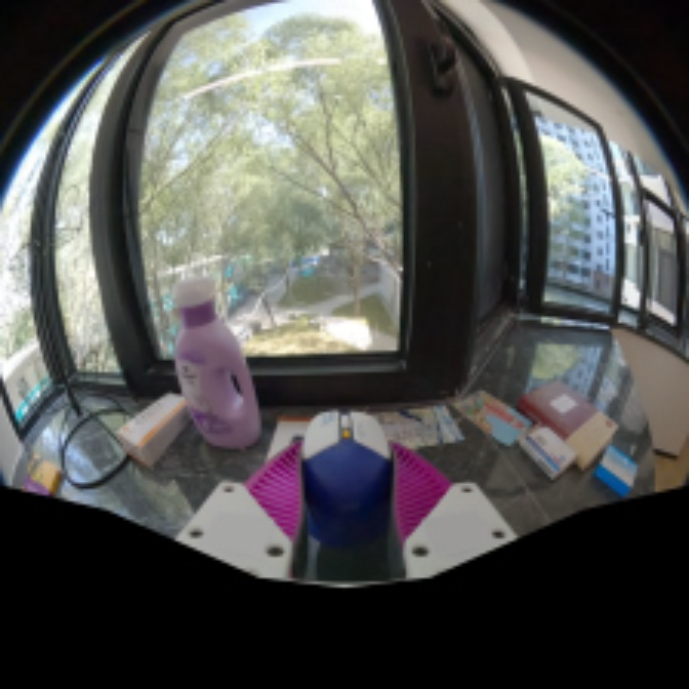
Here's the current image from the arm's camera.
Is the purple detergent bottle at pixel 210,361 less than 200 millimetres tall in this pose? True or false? false
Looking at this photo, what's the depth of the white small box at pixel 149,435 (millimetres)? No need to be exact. about 337 millimetres
